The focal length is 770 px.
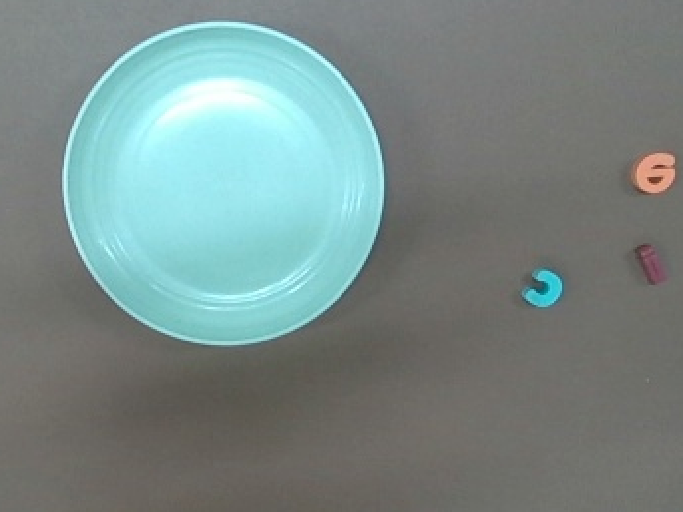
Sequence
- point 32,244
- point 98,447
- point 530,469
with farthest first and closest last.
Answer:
point 530,469
point 98,447
point 32,244

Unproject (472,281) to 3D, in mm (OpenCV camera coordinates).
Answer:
(87, 18, 532)

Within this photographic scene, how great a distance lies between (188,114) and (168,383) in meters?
0.182

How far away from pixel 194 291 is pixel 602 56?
0.973ft

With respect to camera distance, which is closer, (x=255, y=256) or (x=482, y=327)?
(x=255, y=256)

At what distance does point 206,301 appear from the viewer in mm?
499

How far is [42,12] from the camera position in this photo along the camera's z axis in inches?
18.26

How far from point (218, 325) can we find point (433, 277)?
0.147 m

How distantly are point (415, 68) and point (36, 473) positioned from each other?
37.7 cm

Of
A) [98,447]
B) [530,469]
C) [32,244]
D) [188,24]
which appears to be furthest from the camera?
[530,469]

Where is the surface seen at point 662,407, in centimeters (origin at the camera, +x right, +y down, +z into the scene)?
(22.6, 10.8, 56.8)

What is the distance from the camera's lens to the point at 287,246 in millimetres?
503

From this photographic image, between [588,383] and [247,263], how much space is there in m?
0.254

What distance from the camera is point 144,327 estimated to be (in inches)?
20.09

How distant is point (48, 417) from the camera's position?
1.687 ft

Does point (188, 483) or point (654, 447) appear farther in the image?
point (654, 447)

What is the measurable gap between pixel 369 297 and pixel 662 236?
198 mm

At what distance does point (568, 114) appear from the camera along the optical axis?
517 mm

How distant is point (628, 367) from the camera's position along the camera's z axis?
0.558 meters

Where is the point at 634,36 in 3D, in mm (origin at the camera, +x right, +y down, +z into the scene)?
(179, -134, 512)

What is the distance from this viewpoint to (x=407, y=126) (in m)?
0.506

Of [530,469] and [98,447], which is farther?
[530,469]

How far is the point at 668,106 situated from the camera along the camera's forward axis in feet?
1.719
